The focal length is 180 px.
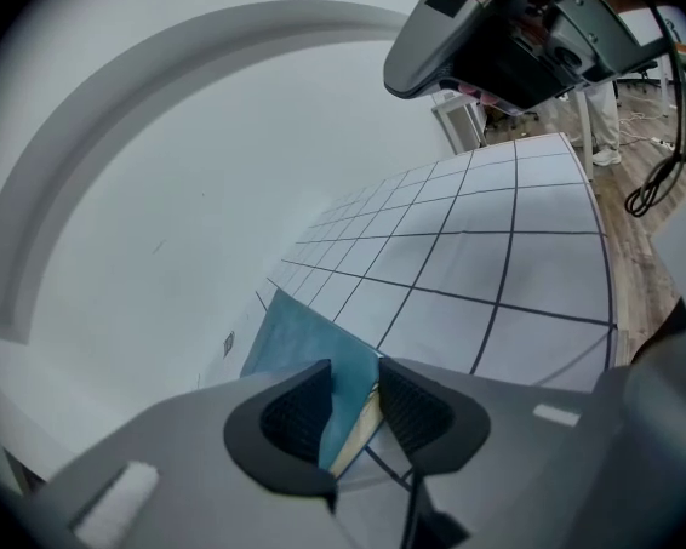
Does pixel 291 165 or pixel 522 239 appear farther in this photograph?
pixel 291 165

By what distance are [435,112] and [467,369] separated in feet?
4.976

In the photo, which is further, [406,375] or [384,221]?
[384,221]

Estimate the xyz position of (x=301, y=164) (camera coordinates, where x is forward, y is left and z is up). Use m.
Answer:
(0.530, 0.138, 0.352)

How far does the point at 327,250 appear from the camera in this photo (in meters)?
0.344

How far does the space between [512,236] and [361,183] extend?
64.8 centimetres

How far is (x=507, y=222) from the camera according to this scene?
12.0 centimetres

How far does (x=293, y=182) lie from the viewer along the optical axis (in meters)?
0.528

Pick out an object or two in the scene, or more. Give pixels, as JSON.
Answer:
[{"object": "teal cover", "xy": [293, 342]}]

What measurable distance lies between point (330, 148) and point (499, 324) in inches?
27.57

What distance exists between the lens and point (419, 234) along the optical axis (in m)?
0.192

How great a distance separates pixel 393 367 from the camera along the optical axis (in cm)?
9.0

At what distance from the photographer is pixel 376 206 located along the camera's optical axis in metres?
0.327

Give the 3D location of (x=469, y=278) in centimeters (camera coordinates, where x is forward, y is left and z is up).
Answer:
(11.9, -9.5, -0.3)

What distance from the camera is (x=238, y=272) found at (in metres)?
0.474

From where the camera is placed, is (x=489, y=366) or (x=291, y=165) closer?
(x=489, y=366)

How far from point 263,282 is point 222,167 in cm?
34.3

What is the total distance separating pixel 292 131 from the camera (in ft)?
1.626
